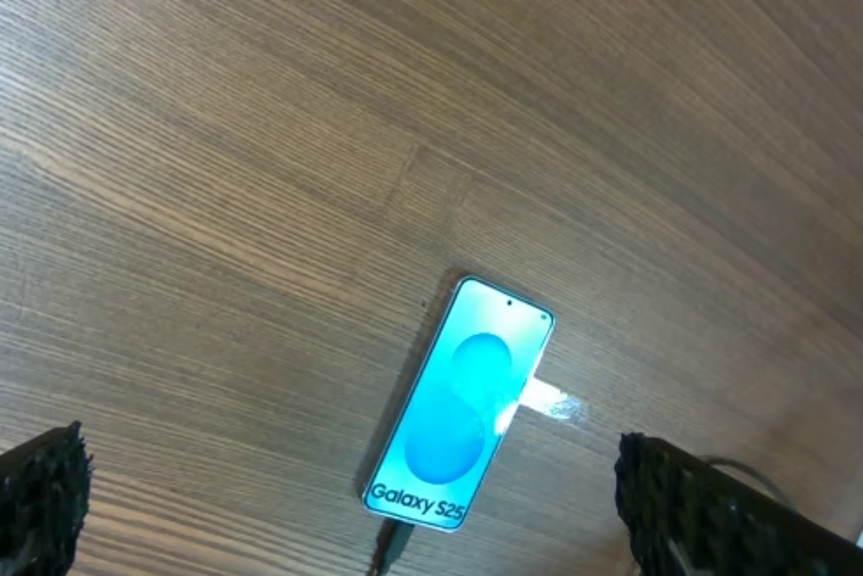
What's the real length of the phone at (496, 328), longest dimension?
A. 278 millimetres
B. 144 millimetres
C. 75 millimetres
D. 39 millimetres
B

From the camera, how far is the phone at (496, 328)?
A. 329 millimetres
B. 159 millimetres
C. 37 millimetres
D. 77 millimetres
A

